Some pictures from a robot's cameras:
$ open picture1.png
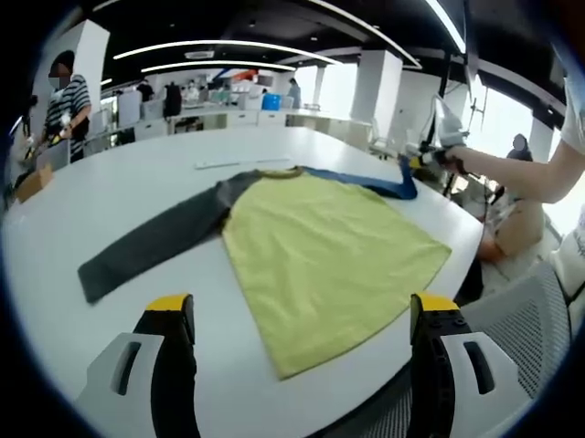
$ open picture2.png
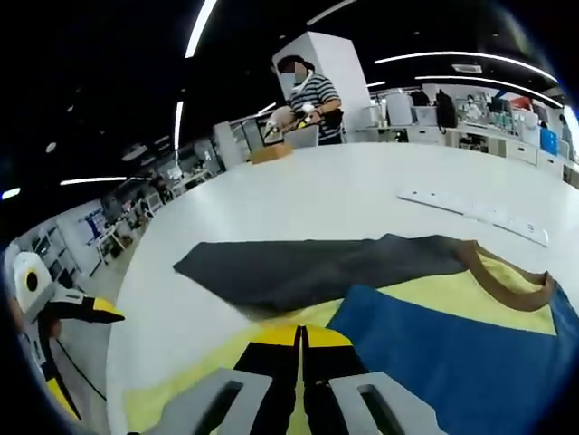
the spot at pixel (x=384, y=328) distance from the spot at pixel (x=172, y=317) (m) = 0.246
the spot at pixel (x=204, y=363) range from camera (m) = 0.130
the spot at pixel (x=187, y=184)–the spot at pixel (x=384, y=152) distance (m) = 5.051
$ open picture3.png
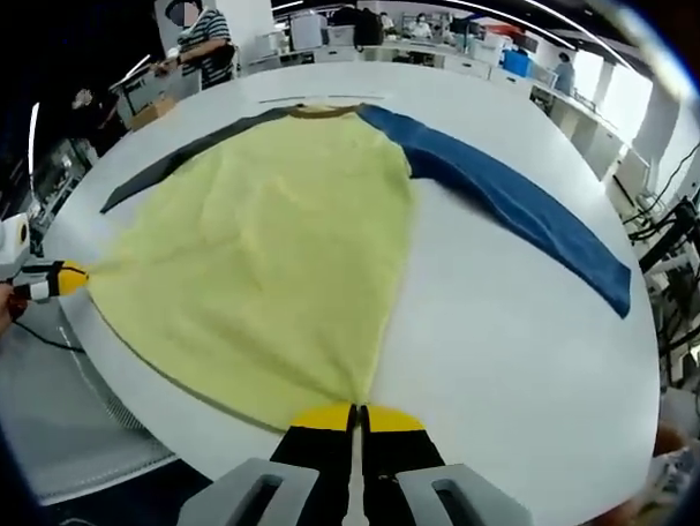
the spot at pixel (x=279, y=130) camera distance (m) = 0.301
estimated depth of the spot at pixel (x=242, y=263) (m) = 0.165
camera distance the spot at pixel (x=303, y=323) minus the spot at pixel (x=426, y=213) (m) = -0.050
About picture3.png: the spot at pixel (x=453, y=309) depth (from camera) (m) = 0.135
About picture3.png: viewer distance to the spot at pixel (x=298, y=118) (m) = 0.333
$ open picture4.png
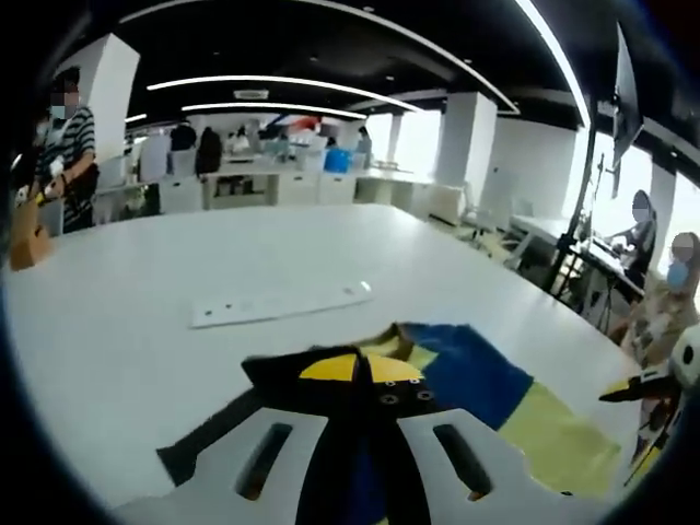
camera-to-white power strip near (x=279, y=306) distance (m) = 0.324
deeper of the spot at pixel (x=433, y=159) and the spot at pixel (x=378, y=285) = spot at pixel (x=433, y=159)
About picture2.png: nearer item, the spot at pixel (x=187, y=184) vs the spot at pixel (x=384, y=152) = spot at pixel (x=384, y=152)
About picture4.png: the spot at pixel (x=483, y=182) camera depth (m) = 3.632
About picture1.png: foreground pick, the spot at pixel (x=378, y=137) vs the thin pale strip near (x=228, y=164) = thin pale strip near (x=228, y=164)
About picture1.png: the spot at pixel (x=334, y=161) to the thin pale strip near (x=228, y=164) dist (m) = 0.351
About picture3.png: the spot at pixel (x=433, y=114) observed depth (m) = 0.336
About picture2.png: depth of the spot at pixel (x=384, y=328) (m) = 0.122
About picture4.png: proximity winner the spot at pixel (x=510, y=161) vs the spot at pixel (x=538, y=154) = spot at pixel (x=538, y=154)
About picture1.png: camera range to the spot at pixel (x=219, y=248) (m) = 0.257
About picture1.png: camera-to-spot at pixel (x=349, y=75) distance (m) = 4.119
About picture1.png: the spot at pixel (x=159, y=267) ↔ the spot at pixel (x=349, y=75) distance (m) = 5.722
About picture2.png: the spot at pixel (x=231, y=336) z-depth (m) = 0.159
